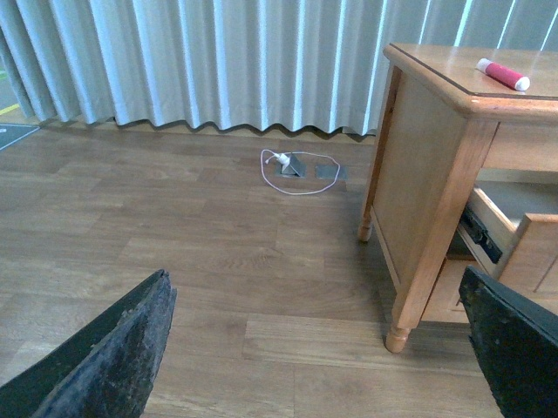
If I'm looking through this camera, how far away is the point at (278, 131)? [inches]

67.5 inches

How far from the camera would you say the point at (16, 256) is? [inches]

35.3 inches

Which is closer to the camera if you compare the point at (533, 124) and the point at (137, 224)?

the point at (533, 124)

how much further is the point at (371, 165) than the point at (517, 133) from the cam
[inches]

17.9 inches

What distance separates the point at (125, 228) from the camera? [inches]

39.8 inches

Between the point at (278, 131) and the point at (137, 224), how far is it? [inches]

36.0 inches

